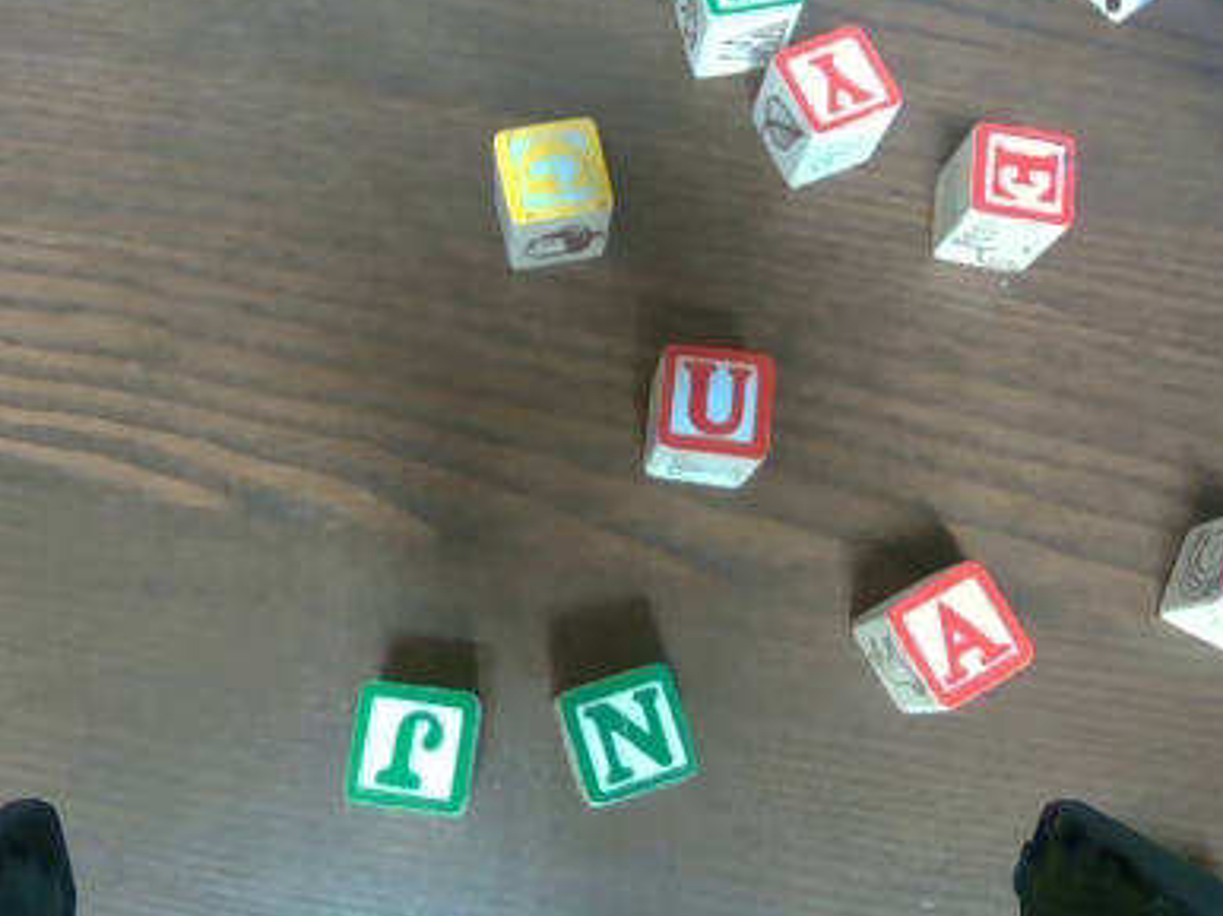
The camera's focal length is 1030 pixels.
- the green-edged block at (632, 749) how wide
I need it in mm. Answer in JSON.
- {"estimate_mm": 31}
